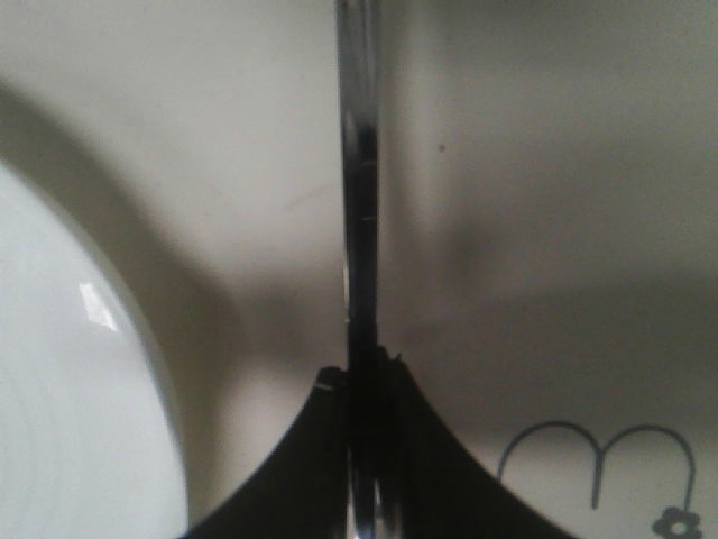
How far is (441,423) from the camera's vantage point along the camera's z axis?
0.291 feet

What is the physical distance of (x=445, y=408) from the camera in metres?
0.14

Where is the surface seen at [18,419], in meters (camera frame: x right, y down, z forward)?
(-0.087, 0.042, 0.143)

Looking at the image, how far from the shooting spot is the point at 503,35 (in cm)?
12.1

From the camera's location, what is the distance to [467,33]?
121 mm

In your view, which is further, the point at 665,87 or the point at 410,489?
the point at 665,87

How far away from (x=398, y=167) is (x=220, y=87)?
0.04m

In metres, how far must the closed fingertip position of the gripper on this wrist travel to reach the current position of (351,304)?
0.03

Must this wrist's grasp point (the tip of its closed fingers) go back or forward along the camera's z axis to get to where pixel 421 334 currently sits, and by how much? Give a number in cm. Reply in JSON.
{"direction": "forward", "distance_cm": 1.8}

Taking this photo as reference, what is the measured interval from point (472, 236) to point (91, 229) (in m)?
0.09

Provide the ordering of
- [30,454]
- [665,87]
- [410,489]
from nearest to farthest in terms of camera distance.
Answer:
1. [410,489]
2. [665,87]
3. [30,454]

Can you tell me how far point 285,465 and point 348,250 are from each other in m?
0.06

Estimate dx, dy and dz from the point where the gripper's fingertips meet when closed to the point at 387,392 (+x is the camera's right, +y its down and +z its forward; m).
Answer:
(0.003, -0.007, -0.017)

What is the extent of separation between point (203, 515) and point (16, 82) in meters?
0.12

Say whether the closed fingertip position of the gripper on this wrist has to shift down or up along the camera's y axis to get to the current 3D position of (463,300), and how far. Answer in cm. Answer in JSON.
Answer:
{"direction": "up", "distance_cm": 2.1}

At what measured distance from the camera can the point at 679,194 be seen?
0.409 feet

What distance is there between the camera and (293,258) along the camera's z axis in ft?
0.44

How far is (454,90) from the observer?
0.12 metres

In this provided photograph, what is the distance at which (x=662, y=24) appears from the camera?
0.12m

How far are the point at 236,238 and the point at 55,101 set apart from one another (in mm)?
51

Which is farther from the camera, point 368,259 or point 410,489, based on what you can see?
point 368,259

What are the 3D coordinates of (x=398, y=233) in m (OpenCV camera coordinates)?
(0.010, -0.006, 0.130)

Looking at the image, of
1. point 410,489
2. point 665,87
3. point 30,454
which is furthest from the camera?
point 30,454

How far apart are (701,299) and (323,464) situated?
100 mm

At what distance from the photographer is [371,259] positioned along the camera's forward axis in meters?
0.13

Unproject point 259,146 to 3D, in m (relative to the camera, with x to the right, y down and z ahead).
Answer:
(-0.022, -0.026, 0.129)
